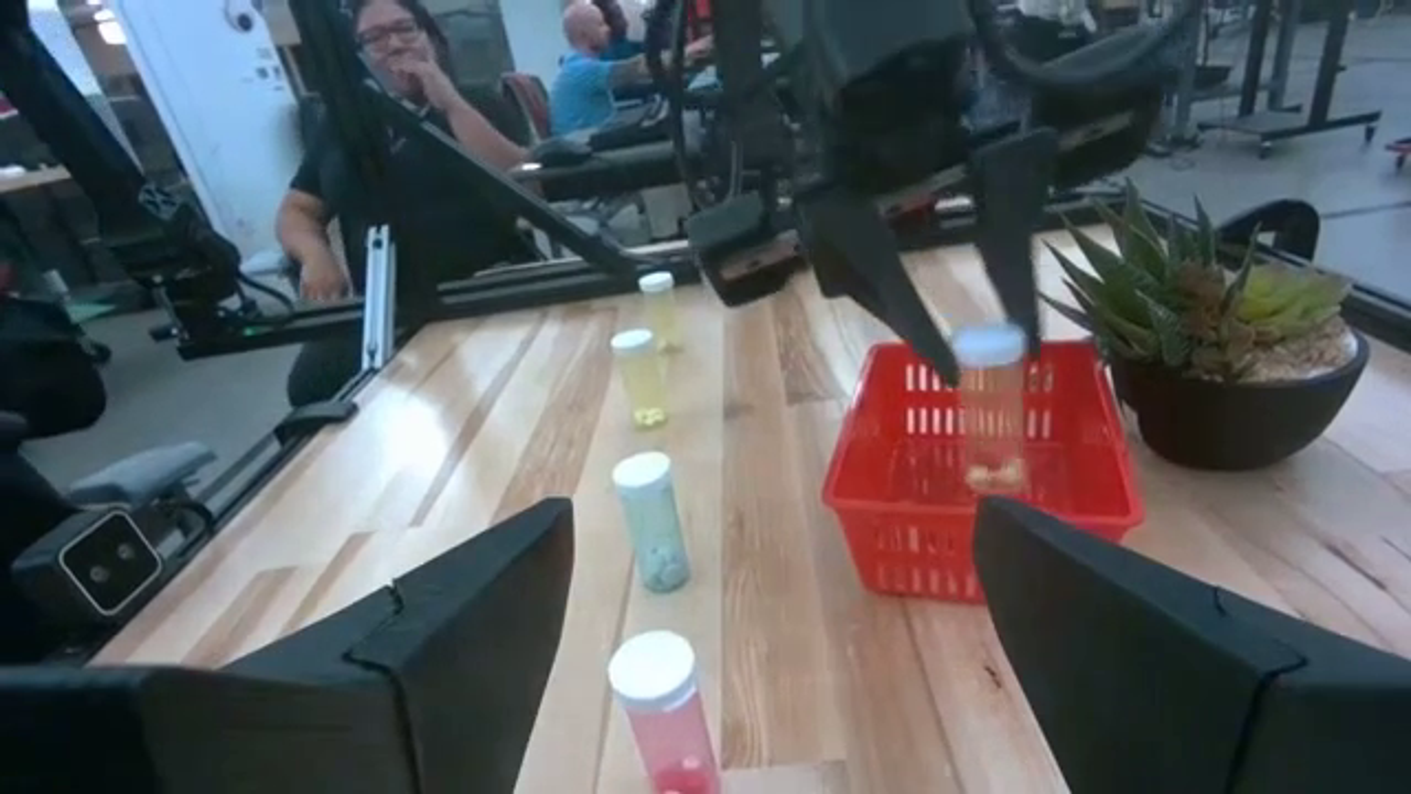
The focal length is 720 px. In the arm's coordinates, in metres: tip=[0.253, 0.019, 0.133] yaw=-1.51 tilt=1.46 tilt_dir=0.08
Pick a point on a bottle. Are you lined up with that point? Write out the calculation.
Bottle: pixel (995, 409)
Spot straight below the gripper: below the image
Error right in the image ~ 0.084 m
Error up in the image ~ 0.133 m
Image right, in the arm's axes = (cos(yaw), sin(yaw)) = (cos(-1.51), sin(-1.51)) = (0.061, -0.998)
Image up, in the arm's axes = (-sin(yaw), cos(yaw)) = (0.998, 0.061)
Move = error right * image right + error up * image up = 0.084 * (0.061, -0.998) + 0.133 * (0.998, 0.061) = (0.138, -0.076) m
Goal = tip + move = (0.253, 0.019) + (0.138, -0.076) = (0.391, -0.057) m
Length of the move = sqrt(0.138**2 + (-0.076)**2) = 0.158 m
Lined up (within 0.02 m)? 0.158 >= 0.02, so no
